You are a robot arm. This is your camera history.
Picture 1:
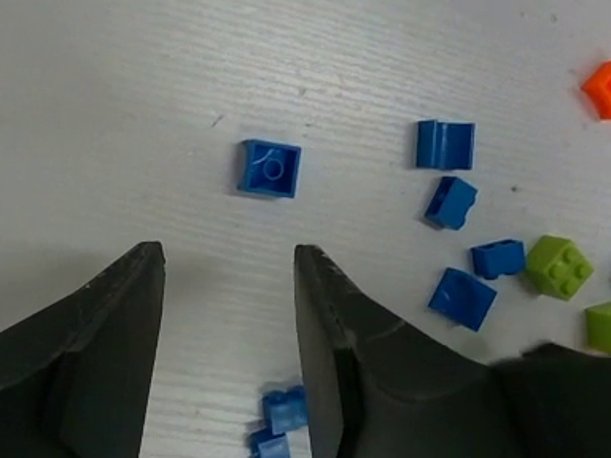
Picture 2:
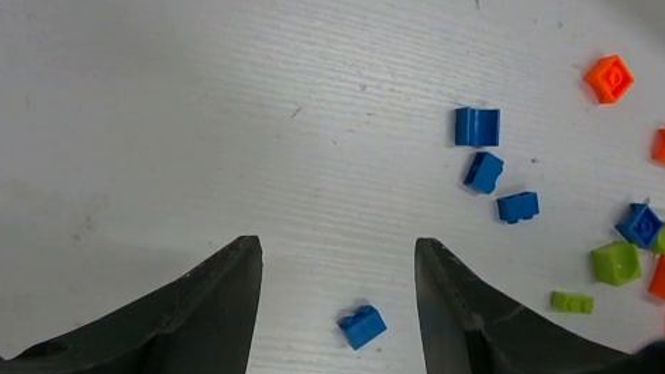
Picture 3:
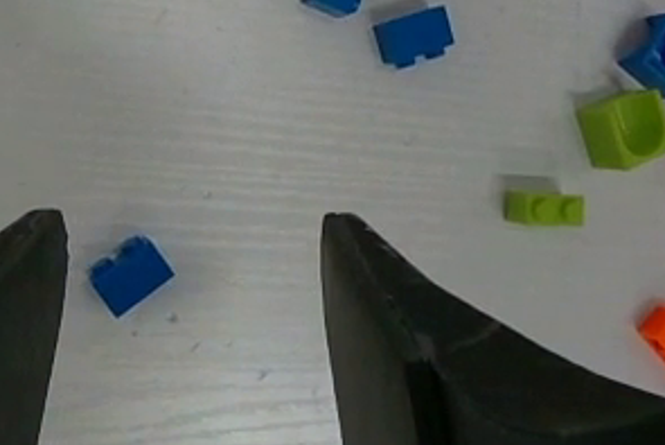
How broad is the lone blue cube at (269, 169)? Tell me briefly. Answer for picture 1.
Best guess: 1.7 cm.
